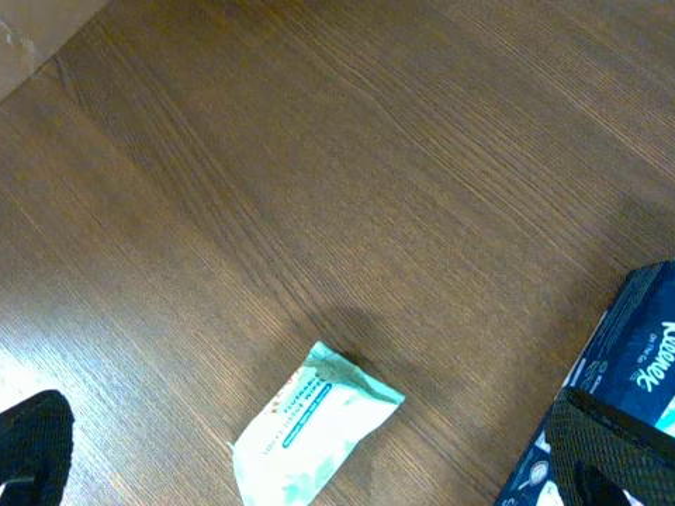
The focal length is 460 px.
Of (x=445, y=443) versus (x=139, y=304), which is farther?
(x=139, y=304)

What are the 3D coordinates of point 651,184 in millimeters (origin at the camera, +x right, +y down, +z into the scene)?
(235, -51, 345)

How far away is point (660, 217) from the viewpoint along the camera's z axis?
1.112 ft

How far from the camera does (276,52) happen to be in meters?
0.40

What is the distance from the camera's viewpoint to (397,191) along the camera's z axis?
0.36 m

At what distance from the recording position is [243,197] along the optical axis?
370mm

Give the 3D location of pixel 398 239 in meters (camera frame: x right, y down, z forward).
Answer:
(0.047, -0.010, 0.353)

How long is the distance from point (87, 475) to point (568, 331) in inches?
12.72

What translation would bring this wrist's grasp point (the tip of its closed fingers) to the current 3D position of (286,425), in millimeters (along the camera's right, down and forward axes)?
(-30, 76, 194)

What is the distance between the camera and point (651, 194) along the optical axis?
34.3 centimetres

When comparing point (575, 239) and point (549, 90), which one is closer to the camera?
point (575, 239)

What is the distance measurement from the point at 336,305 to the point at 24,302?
0.847ft

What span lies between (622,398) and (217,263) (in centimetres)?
28.8

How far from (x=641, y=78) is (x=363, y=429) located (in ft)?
1.13

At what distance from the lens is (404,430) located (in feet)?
1.06

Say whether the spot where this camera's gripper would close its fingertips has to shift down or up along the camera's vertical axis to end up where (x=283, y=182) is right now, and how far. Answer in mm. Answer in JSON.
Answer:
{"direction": "up", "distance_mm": 92}

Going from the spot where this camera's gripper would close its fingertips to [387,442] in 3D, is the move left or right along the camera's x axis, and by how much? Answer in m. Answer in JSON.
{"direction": "right", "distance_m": 0.038}

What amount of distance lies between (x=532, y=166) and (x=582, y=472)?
0.32 metres

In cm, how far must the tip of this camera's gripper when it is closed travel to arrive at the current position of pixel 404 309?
25.1

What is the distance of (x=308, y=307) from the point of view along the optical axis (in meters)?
0.35

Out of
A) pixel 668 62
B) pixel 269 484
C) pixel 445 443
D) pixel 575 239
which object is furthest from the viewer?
pixel 668 62

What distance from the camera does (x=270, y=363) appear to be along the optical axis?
34.1 cm

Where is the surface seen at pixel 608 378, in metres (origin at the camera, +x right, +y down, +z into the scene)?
(0.162, 0.076, 0.275)

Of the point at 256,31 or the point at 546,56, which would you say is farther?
the point at 256,31

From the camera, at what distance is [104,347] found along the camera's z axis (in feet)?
1.16

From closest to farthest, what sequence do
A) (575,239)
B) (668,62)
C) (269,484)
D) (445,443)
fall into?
1. (269,484)
2. (445,443)
3. (575,239)
4. (668,62)

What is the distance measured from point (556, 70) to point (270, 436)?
353 millimetres
